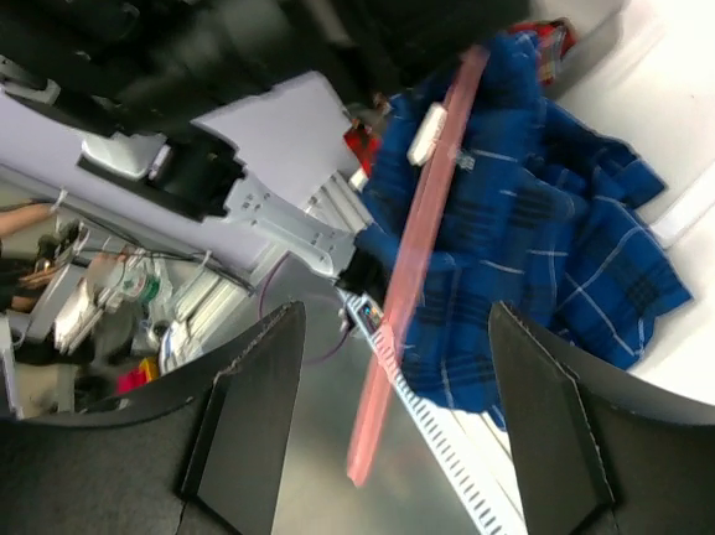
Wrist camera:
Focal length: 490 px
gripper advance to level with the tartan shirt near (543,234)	250 mm
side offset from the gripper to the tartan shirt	right: 150 mm
